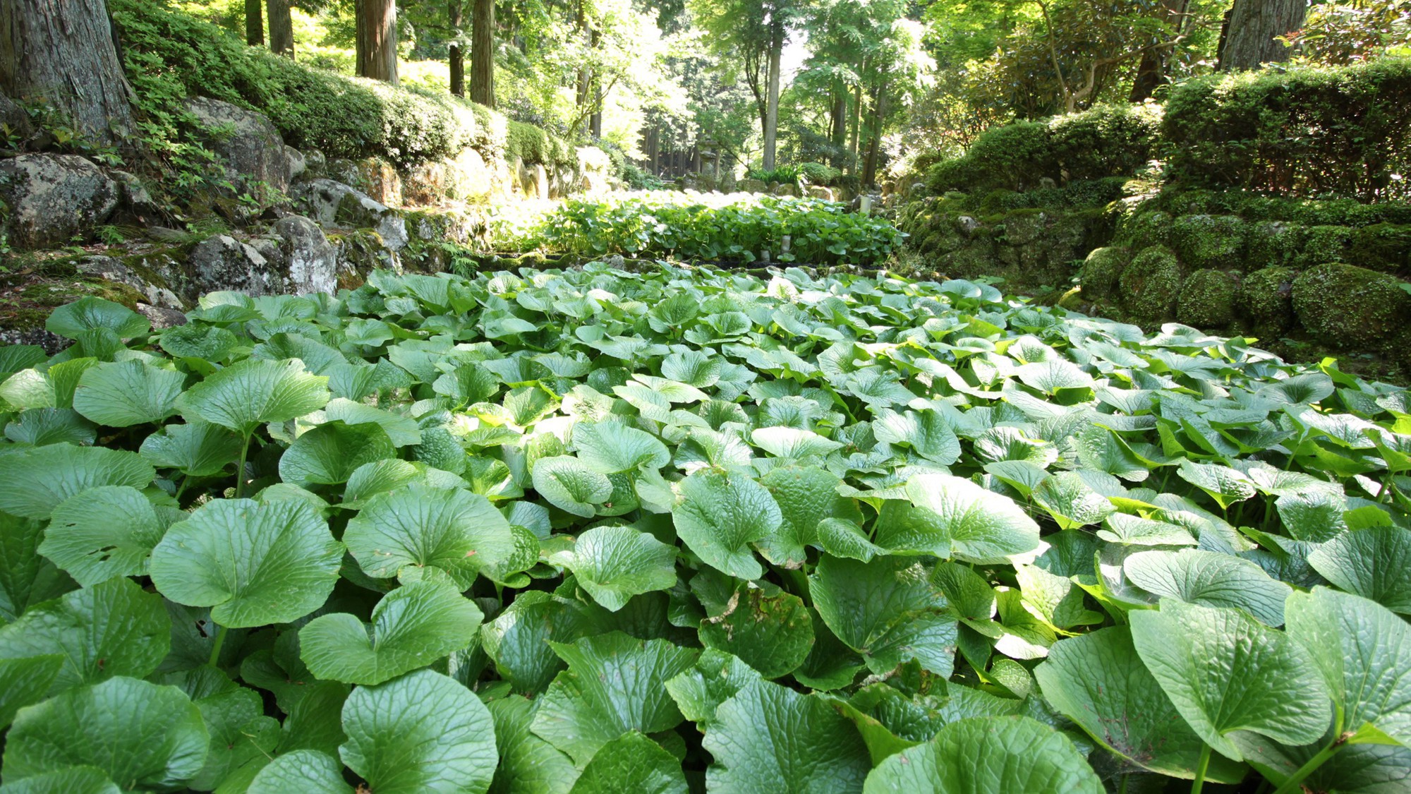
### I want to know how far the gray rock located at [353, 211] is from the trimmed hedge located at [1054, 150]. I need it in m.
4.16

